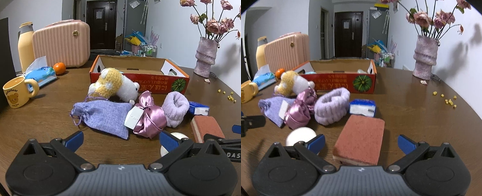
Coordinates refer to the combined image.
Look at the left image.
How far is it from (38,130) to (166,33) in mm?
1935

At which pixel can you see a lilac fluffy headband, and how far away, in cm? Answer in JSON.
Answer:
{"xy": [175, 107], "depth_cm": 23.9}

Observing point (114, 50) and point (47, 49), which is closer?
point (47, 49)

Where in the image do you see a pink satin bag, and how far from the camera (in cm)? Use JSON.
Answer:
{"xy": [148, 117], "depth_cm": 22.0}

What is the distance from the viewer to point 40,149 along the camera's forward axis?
6.8cm

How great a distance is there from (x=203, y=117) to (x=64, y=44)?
0.615 m

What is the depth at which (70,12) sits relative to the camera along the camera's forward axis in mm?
2363

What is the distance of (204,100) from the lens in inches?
14.54

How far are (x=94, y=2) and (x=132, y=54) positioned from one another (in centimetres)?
299.2

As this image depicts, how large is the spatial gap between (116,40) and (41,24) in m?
2.913

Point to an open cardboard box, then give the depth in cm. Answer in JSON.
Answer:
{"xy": [154, 85], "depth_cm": 36.3}

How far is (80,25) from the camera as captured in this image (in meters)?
0.449

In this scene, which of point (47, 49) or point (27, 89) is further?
point (47, 49)

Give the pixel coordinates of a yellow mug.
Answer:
(17,91)

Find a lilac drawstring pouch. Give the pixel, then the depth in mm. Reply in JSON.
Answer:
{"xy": [103, 117], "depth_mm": 237}

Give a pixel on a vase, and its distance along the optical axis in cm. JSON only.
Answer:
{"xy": [205, 57], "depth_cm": 52.9}

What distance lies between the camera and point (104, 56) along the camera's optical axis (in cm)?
52.2

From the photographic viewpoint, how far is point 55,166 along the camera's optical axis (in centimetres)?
5.2

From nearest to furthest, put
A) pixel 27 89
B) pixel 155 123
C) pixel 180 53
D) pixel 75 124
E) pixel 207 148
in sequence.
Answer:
pixel 207 148, pixel 155 123, pixel 75 124, pixel 27 89, pixel 180 53

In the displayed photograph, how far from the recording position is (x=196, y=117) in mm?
247

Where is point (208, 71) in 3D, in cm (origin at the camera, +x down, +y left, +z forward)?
(-16.5, -53.2, 57.1)

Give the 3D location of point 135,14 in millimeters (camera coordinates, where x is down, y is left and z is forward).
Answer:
(-2083, -353, 2445)

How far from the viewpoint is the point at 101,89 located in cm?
28.5
